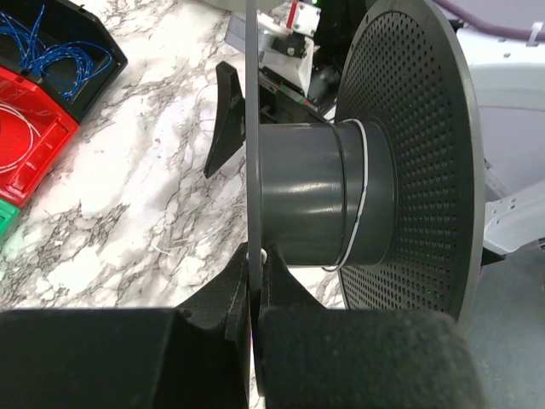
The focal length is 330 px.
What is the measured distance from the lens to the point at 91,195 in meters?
0.427

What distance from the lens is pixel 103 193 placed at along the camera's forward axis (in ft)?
1.421

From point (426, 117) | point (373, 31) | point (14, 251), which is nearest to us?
point (426, 117)

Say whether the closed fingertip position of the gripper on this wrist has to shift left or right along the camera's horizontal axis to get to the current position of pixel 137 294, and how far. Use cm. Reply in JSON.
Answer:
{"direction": "left", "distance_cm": 16.6}

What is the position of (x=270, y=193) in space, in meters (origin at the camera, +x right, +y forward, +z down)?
(-0.002, 0.150, -0.007)

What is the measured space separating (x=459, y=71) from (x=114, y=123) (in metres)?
0.459

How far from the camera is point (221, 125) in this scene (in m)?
0.349

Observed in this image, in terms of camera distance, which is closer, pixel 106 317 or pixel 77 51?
pixel 106 317

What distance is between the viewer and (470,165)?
106 millimetres

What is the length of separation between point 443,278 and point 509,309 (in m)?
0.693

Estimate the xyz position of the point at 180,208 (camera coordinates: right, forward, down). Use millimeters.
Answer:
(-133, 467, 0)

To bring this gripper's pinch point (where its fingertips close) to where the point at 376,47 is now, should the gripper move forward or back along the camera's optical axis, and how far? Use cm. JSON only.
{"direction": "forward", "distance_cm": 2.5}

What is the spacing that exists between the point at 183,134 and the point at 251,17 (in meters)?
0.414

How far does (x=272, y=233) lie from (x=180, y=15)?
1.781 ft

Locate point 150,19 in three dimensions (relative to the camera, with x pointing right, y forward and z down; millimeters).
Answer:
(-200, 528, -303)

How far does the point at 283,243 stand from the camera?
0.517 ft

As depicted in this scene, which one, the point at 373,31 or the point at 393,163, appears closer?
the point at 393,163

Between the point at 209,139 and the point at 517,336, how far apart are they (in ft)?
2.254

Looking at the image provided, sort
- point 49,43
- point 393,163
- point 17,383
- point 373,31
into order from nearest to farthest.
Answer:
point 17,383 → point 393,163 → point 373,31 → point 49,43

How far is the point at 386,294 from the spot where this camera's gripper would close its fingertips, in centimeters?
6.5

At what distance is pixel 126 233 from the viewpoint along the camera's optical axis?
431 mm

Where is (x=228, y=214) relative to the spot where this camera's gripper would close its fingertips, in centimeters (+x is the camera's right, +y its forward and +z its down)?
(-6.2, 34.3, -1.1)

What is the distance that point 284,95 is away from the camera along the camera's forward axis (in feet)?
0.976

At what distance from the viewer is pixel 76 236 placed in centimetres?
40.8

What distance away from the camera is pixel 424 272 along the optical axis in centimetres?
13.2

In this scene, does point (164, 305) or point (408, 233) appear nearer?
point (408, 233)
